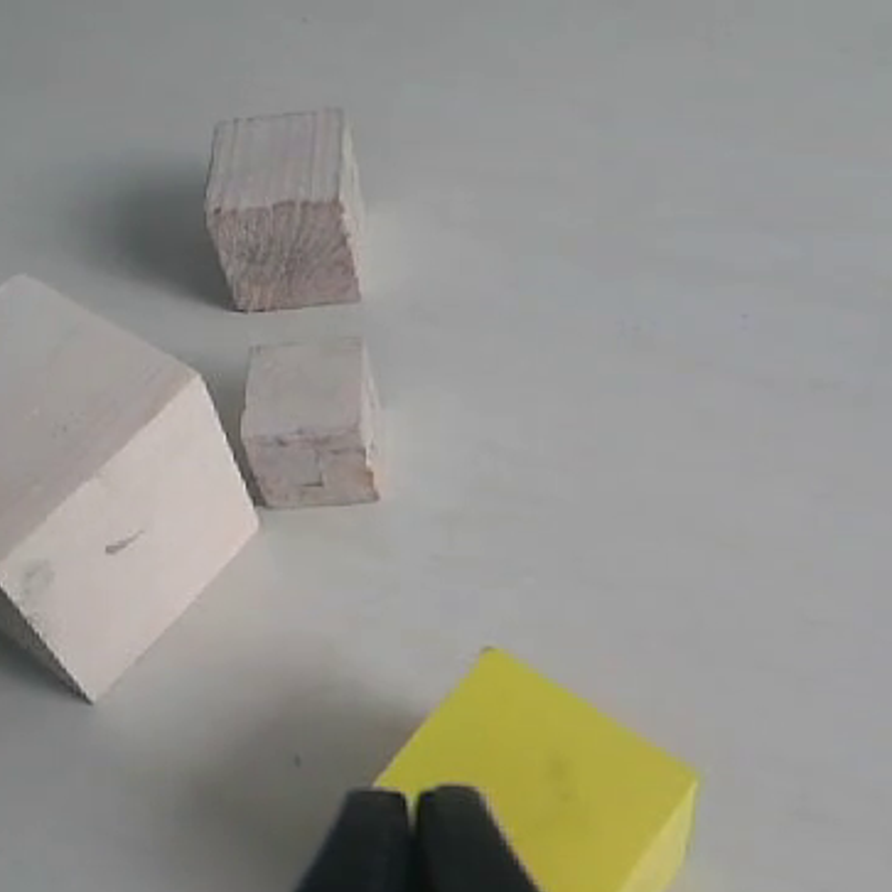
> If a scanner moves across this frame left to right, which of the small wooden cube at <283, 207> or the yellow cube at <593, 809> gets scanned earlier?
the small wooden cube
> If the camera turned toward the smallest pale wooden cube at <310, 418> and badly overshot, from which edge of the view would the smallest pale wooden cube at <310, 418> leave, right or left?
right
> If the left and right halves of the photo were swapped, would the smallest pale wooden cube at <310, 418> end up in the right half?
yes
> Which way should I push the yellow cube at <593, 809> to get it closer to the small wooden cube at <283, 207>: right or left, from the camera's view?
left
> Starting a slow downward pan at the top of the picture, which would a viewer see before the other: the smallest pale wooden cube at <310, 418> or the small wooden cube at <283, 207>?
the small wooden cube
